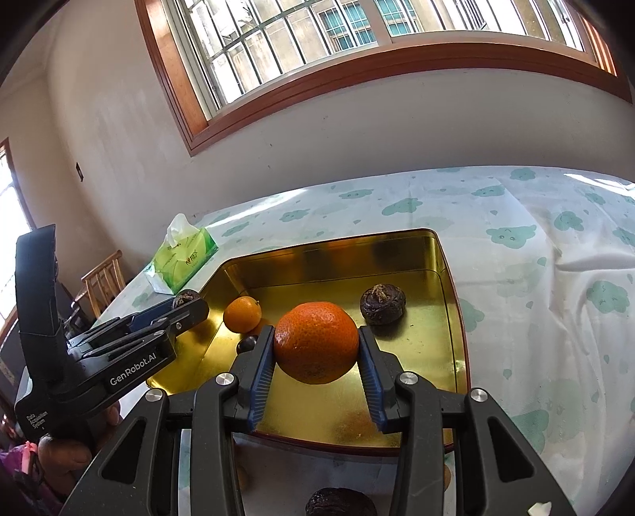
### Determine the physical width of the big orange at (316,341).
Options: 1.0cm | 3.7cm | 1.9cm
3.7cm

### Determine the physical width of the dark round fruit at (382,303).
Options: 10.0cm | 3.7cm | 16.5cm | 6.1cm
3.7cm

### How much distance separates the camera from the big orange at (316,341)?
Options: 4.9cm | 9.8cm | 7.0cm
9.8cm

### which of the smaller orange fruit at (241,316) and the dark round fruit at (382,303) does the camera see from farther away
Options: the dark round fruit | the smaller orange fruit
the smaller orange fruit

